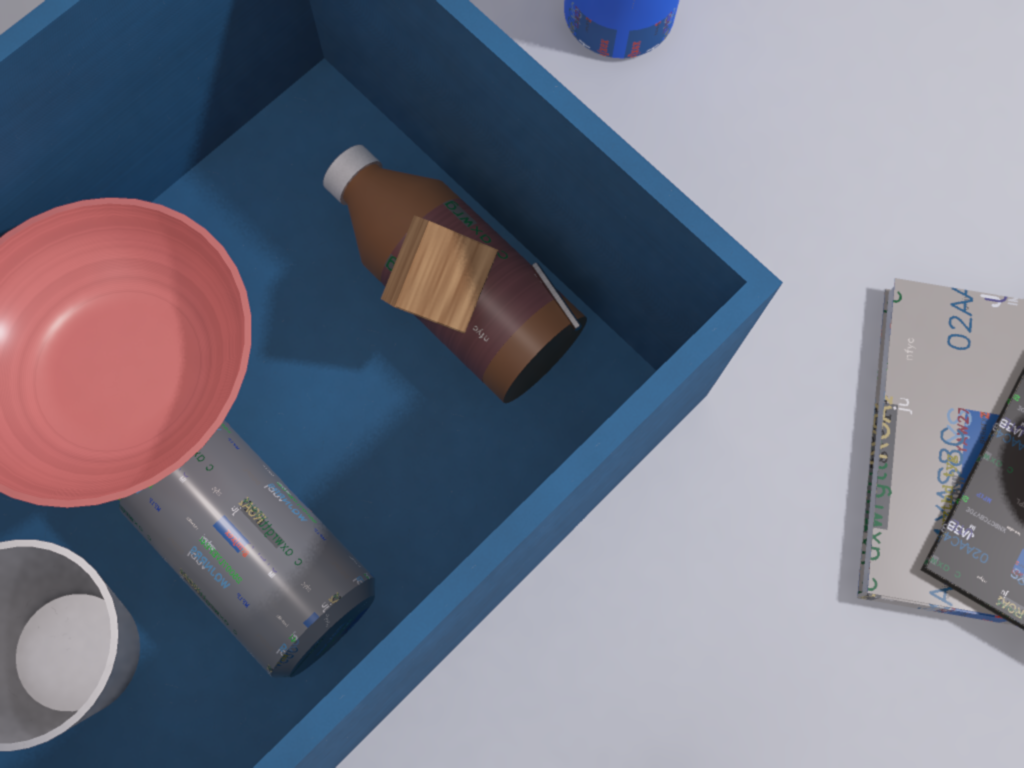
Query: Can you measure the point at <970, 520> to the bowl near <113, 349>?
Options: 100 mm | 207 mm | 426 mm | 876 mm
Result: 426 mm
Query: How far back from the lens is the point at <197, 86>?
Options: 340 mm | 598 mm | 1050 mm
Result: 598 mm
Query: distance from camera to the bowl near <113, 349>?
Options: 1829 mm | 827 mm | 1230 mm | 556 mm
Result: 556 mm
